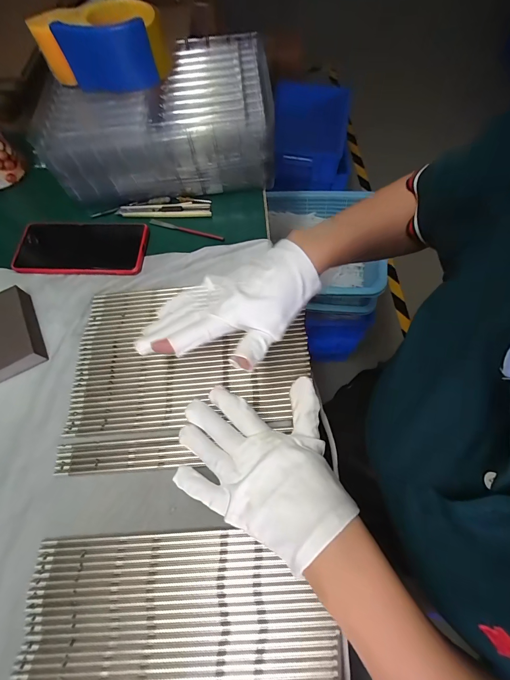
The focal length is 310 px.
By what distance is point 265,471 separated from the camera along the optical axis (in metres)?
0.25

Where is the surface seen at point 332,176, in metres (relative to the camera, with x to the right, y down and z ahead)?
(0.297, -0.622, 1.186)

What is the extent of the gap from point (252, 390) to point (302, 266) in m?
0.14

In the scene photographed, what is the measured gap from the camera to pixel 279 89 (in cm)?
109.4

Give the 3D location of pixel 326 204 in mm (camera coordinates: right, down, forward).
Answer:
(181, -342, 787)

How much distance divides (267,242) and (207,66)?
24.2 cm

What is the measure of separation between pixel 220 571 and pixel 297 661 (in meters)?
0.08

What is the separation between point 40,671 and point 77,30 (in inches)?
23.34

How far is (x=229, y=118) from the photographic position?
362 mm

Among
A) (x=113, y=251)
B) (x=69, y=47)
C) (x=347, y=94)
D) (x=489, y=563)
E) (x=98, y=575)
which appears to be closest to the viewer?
(x=489, y=563)

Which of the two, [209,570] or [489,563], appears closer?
[489,563]

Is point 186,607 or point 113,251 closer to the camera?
point 186,607

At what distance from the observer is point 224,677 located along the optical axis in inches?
9.54

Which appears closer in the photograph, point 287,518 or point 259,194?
point 287,518

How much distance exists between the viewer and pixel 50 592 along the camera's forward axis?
0.27 meters

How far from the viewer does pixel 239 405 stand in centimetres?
28.9

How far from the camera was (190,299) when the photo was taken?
0.31 m

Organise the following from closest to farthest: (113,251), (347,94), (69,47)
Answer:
(69,47)
(113,251)
(347,94)

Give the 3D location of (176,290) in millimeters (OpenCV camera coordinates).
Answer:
(-94, -59, 373)

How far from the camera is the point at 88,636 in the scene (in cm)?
25.3

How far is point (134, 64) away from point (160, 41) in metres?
0.04

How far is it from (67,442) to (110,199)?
0.31 m

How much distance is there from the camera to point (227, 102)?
377mm
